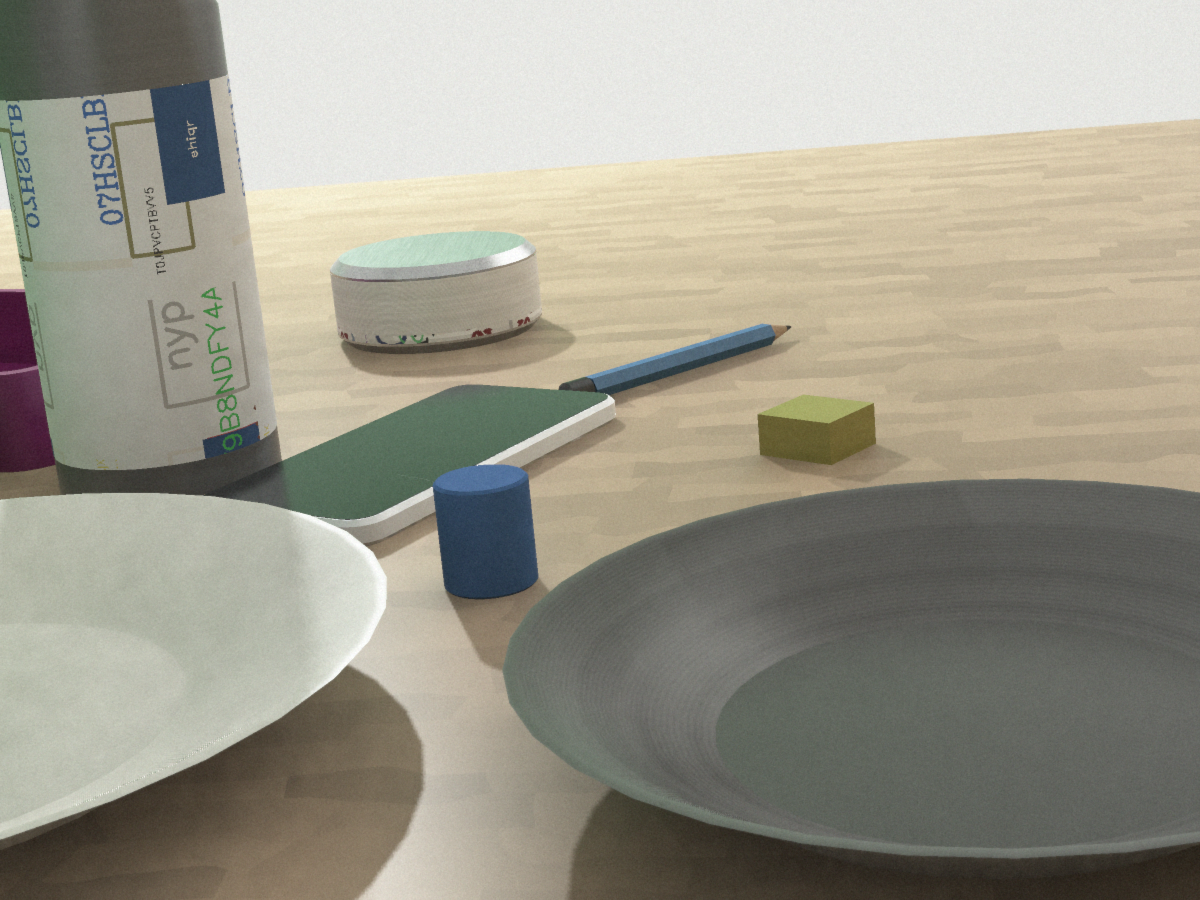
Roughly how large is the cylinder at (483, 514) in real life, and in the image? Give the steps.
Actual size ≈ 3.5 cm
Endpoints: (478, 465), (492, 598)
Size in pixels = √((492 - 478)² + (598 - 465)²) = 134 px
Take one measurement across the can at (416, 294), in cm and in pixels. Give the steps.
Actual size ≈ 8.3 cm
Endpoints: (334, 303), (538, 282)
Size in pixels = √((538 - 334)² + (303 - 282)²) = 205 px
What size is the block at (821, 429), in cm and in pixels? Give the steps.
Actual size ≈ 3.6 cm
Endpoints: (758, 422), (875, 436)
Size in pixels = √((875 - 758)² + (436 - 422)²) = 118 px
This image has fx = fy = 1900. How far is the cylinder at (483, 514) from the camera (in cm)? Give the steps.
Distance = focal length · actual size / size in pixels = 1900 · 3.5 / 134 = 49.6 cm
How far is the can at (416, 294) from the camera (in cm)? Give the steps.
Distance = focal length · actual size / size in pixels = 1900 · 8.3 / 205 = 76.9 cm
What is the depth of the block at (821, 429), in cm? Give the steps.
Distance = focal length · actual size / size in pixels = 1900 · 3.6 / 118 = 58.0 cm
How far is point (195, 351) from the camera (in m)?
0.565
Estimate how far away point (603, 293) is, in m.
0.838
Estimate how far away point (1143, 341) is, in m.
0.672
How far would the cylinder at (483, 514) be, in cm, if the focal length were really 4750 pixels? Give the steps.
Distance = focal length · actual size / size in pixels = 4750 · 3.5 / 134 = 124.1 cm
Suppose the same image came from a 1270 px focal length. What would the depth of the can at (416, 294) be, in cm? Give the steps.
Distance = focal length · actual size / size in pixels = 1270 · 8.3 / 205 = 51.4 cm
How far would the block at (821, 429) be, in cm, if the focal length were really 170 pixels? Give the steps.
Distance = focal length · actual size / size in pixels = 170 · 3.6 / 118 = 5.2 cm
